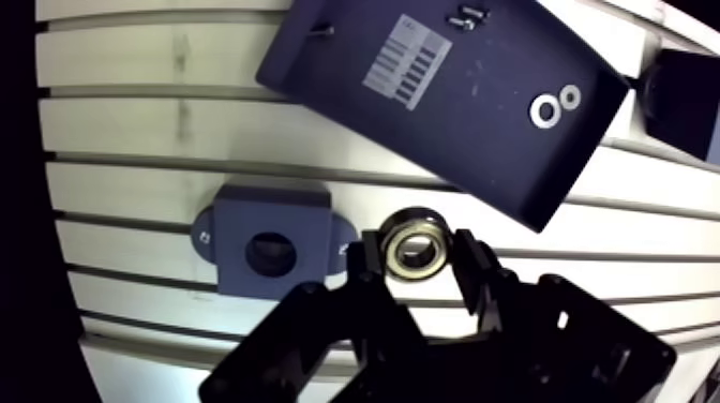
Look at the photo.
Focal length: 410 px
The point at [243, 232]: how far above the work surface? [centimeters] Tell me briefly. Its height is 2.5 cm.
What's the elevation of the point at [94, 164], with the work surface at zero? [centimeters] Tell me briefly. It's 0.0 cm up.
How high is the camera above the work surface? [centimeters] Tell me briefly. The camera is at 25.6 cm.
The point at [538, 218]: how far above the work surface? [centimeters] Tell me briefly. It's 2.3 cm up.
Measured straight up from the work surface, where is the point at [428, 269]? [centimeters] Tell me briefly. It's 10.6 cm up.
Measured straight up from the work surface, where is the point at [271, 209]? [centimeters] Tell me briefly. Its height is 2.5 cm.
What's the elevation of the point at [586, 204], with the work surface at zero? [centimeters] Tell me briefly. It's 0.0 cm up.
